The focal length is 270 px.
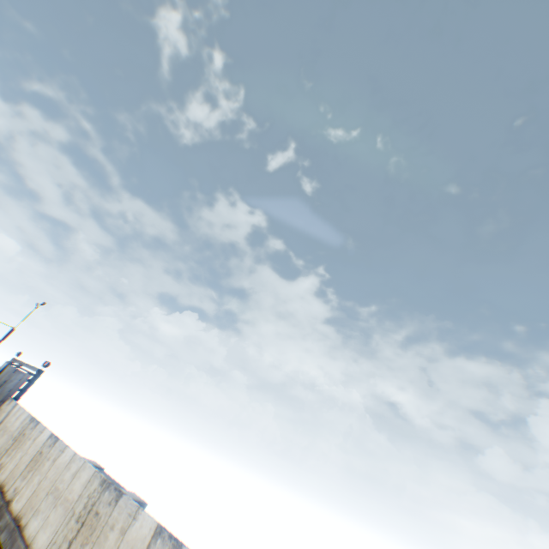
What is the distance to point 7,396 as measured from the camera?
22625mm

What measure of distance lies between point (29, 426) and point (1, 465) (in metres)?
2.03

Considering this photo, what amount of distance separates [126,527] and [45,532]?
15.2 ft

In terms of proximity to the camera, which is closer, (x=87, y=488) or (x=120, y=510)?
(x=120, y=510)

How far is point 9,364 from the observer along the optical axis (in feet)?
93.9

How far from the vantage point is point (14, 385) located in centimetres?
2384

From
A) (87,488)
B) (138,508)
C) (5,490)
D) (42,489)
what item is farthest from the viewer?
(5,490)

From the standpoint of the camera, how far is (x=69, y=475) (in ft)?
39.9

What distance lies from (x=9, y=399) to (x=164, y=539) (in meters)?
22.4

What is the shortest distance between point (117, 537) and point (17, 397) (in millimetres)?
20458

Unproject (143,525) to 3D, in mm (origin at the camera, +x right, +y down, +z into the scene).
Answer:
(-4196, 8048, 8805)

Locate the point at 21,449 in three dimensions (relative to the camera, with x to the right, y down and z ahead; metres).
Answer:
(-14.52, 10.05, 15.72)

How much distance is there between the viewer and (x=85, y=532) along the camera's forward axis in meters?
9.74

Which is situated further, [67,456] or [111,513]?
[67,456]

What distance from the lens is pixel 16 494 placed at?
518 inches

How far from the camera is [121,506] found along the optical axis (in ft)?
31.9

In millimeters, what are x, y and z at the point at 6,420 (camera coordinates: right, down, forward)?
(-18906, 10315, 19359)

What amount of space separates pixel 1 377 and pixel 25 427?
49.7 feet

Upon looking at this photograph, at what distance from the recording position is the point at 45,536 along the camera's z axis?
1052 centimetres

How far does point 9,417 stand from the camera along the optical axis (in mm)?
19531

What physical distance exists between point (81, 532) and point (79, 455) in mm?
3817

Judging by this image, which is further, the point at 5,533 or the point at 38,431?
the point at 38,431

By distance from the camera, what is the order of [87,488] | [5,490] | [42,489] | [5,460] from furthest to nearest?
[5,460] > [5,490] > [42,489] > [87,488]
